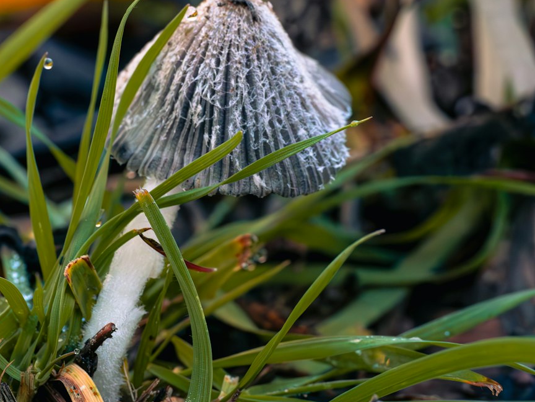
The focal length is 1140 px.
- Would the mushroom @ <200, 117> make it through a 5 cm-wide passage?
[A] No
[B] Yes
- B
- What's your best estimate of how long the mushroom @ <200, 117> is?
[A] 2.5 cm
[B] 5.1 cm
- B
- What depth would a depth sensor at the camera report for the mushroom stem @ <123, 303>?
[A] 15.0 cm
[B] 28.2 cm
- A
